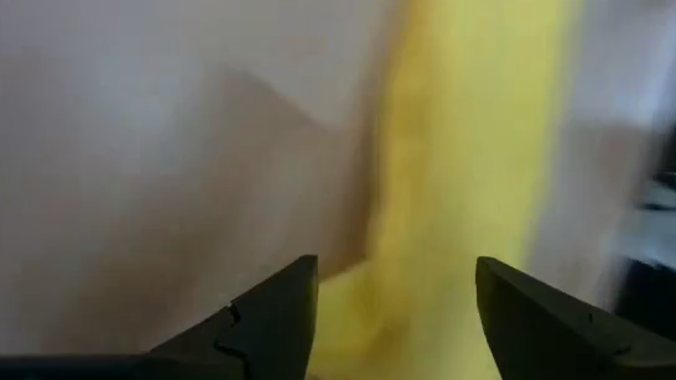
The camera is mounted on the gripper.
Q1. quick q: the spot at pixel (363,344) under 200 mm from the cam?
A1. Yes.

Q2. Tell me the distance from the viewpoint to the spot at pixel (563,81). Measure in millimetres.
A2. About 193 mm.

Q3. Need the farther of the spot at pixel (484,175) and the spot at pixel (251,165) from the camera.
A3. The spot at pixel (484,175).

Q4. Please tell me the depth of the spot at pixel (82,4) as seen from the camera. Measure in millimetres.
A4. About 79 mm.

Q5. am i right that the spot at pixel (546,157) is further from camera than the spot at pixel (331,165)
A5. Yes.

